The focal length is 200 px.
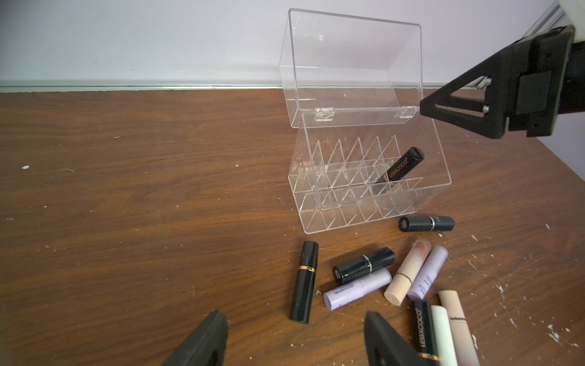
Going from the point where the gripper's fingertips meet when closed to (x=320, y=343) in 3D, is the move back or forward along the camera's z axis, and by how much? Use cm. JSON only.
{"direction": "forward", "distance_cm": 10.9}

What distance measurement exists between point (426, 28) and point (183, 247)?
0.604 m

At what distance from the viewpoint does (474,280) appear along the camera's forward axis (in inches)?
10.71

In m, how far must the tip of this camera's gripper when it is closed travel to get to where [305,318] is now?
0.121

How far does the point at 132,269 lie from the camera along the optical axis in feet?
0.682

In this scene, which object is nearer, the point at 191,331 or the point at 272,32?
the point at 191,331

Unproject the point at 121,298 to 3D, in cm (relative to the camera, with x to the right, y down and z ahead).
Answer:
(-16.3, 8.8, 19.4)

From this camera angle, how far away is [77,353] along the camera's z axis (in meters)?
0.170

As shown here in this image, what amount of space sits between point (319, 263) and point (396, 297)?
8.9 centimetres

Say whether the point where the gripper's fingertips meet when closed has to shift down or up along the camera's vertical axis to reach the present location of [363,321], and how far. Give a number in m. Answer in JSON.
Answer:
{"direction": "down", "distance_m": 0.073}

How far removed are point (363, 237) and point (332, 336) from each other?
118mm

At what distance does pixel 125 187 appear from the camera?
0.820ft

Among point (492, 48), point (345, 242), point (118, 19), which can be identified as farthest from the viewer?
point (492, 48)

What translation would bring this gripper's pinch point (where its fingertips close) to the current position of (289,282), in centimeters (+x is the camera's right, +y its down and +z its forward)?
(-0.4, 3.6, 13.3)

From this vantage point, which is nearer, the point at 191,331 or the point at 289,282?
the point at 191,331

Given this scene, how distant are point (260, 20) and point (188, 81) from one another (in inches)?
6.38

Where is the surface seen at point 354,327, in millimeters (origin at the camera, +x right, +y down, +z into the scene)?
(65, 126, 217)

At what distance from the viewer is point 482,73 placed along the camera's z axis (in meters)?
0.181

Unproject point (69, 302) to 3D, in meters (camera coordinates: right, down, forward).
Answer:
(-0.204, 0.088, 0.186)

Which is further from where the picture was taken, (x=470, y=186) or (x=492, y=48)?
(x=492, y=48)

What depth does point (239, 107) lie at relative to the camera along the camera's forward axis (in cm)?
36.4

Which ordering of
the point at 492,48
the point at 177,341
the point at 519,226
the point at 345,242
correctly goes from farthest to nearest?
the point at 492,48
the point at 519,226
the point at 345,242
the point at 177,341

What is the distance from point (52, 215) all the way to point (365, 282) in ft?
1.134

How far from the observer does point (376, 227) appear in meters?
0.284

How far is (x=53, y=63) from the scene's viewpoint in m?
0.315

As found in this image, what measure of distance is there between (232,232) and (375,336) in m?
0.197

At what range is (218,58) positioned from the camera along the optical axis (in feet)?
1.228
